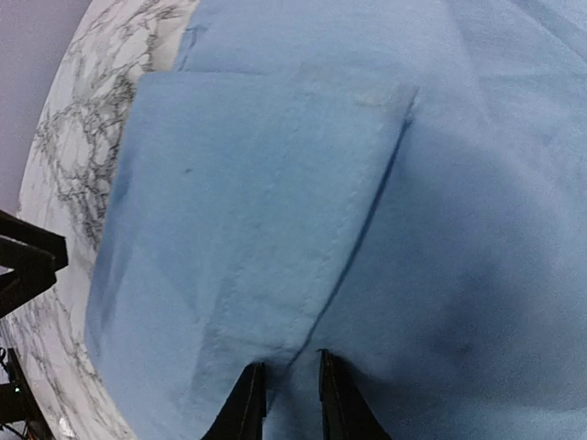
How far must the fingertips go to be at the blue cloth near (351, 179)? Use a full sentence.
From the end effector fingertips to the blue cloth near (351, 179) it is 6.6 cm.

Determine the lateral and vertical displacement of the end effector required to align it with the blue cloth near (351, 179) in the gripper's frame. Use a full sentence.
The gripper should go 1.9 cm to the right and 5.7 cm up.

